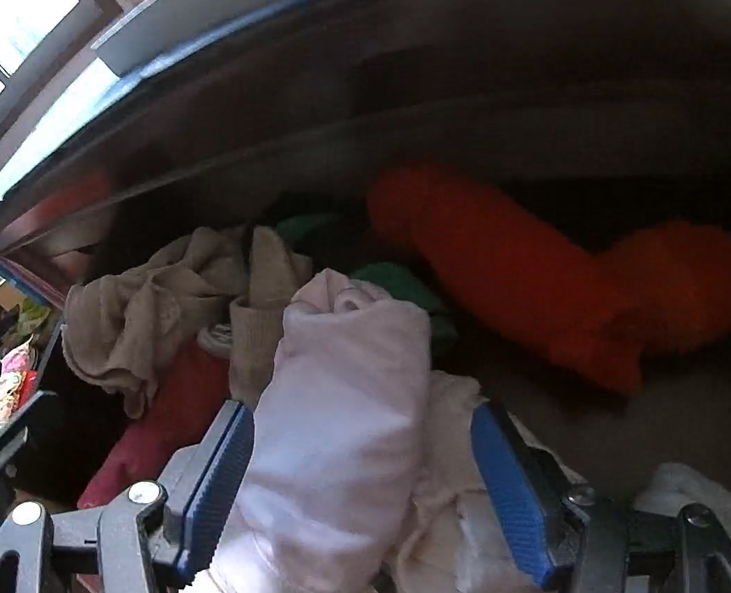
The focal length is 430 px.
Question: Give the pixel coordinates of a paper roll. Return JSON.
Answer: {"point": null}

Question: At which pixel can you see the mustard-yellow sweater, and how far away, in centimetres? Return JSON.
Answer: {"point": null, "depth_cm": null}

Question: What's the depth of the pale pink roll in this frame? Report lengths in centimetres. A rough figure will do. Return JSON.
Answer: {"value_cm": 13}

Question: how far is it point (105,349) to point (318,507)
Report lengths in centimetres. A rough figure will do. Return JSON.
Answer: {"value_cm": 17}

